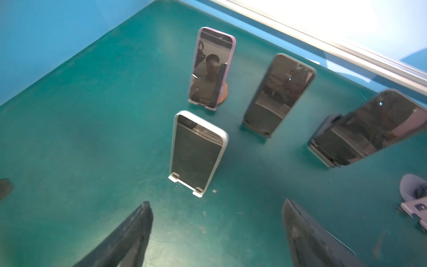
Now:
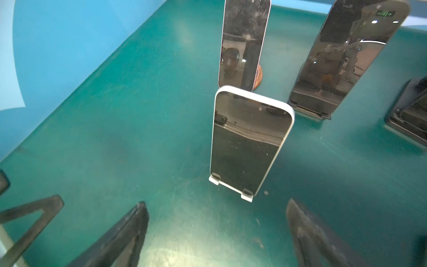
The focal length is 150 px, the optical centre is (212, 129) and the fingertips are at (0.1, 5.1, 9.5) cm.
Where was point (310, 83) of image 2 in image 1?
[258, 108]
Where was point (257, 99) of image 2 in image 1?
[202, 125]
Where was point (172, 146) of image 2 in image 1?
[140, 145]
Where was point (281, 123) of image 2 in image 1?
[219, 144]
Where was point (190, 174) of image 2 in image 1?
[154, 172]
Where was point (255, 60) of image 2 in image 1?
[219, 82]
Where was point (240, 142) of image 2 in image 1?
[194, 151]
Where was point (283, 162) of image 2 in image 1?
[231, 168]
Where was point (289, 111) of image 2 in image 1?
[223, 136]
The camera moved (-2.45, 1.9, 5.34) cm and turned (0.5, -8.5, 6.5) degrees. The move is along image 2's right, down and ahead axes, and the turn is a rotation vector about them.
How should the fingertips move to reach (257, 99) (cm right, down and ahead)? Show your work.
In image 1: (202, 125)
Lens distortion: small
Without the rotation = (202, 125) rotated by (-0.5, 8.5, -6.5) degrees = (224, 126)
Shift in x = 224 - 257 = -33 px
Pixels from centre = 224 - 212 = 12 px
Depth = (focal length * move right - pixels from centre * move ahead) / shift = (150 * (-2.45) - 12 * 5.34) / (-33) = (-367.5 - 64.08) / (-33) = -431.58 / (-33) = 13.1 cm
Right of the camera ~ 3.9 cm
Down from the camera ~ -2.4 cm
From the fingertips = (right, down, depth) - fingertips = (3.9, -2.4, 13.1) - (0.1, 5.1, 9.5) = (3.8, -7.5, 3.6) cm
Between the fingers? no
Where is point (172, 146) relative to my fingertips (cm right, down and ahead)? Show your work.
In image 1: (140, 145)
Lens distortion: small
Without the rotation = (140, 145) rotated by (-0.5, 8.5, -6.5) degrees = (168, 152)
Shift in y = 152 - 146 = 6 px, too small to triangulate
Depth ~ 28.8 cm
Right of the camera ~ -7.7 cm
Down from the camera ~ 3.0 cm
From the fingertips = (right, down, depth) - fingertips = (-7.7, 3.0, 28.8) - (0.1, 5.1, 9.5) = (-7.8, -2.1, 19.3) cm
Between the fingers? no
